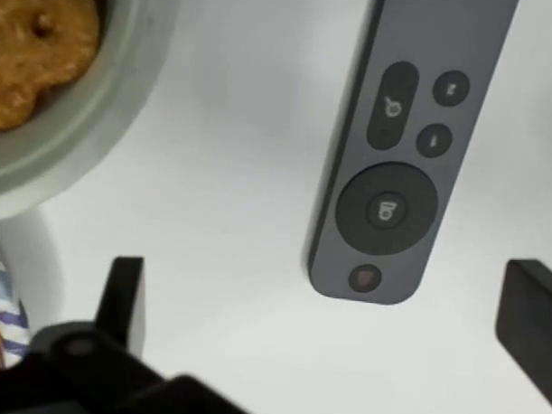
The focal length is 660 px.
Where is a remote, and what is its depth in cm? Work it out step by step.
Position in the image: (415, 122)
Endpoints: (343, 95), (471, 138)
Apparent size = √((471 - 343)² + (138 - 95)²) = 135 px
Actual size ≈ 5.1 cm
Distance from the camera = focal length · actual size / apparent size = 660 · 5.1 / 135 = 24.9 cm
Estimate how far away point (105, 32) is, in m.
0.20
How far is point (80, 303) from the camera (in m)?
0.27
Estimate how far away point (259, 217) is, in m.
0.26
